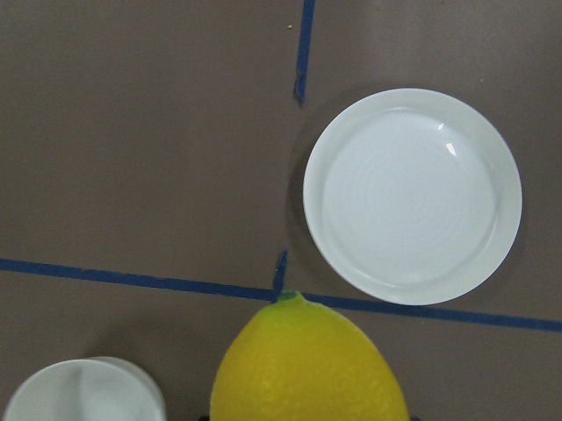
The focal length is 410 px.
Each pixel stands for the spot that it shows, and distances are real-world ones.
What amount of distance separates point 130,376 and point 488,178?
333mm

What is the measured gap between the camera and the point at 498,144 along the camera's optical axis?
1.132 ft

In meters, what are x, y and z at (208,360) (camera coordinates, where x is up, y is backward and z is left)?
(-0.126, -0.345, 0.061)

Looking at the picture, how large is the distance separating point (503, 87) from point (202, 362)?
0.358m

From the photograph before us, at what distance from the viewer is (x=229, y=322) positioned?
348 mm

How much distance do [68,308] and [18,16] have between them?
0.842ft

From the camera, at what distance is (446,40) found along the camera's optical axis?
364mm

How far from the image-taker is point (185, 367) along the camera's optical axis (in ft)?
1.132

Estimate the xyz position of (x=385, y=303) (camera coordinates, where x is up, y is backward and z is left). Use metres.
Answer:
(-0.078, -0.351, -0.090)

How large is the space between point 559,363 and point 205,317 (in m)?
0.312

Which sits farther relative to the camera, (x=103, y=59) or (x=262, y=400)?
(x=103, y=59)

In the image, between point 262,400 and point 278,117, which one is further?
point 278,117

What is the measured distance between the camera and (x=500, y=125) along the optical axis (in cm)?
36.3

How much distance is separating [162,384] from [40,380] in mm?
91

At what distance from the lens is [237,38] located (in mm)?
357

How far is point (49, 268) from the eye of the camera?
1.133ft

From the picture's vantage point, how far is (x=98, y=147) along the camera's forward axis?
1.149 ft

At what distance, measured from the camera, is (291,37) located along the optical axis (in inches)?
14.12

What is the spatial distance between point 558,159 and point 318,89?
0.737ft

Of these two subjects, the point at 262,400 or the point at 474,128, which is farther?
the point at 474,128

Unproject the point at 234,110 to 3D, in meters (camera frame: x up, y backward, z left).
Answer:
(0.088, -0.355, 0.041)
